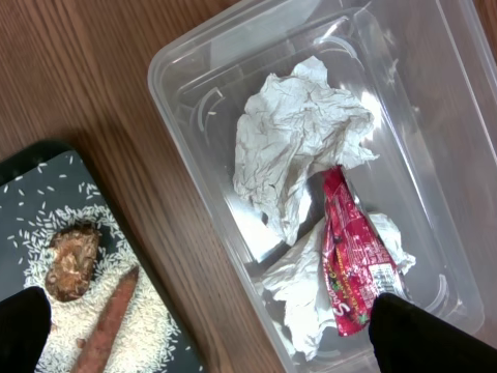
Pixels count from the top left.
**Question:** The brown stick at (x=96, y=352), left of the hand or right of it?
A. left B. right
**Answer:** A.

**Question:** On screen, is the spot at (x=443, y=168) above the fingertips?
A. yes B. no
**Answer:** A.

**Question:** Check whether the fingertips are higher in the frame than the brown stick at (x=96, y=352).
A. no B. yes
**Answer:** B.

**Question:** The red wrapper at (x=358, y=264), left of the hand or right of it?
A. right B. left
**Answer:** A.

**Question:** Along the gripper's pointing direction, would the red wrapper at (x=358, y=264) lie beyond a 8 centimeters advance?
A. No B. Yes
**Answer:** B.

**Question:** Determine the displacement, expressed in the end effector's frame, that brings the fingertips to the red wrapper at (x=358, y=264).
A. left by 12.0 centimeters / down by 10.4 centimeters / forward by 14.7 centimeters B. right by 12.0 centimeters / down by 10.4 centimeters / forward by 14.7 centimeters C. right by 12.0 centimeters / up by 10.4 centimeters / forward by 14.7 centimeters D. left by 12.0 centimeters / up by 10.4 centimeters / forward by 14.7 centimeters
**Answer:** B.

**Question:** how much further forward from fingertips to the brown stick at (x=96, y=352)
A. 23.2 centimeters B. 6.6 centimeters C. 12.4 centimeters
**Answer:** C.

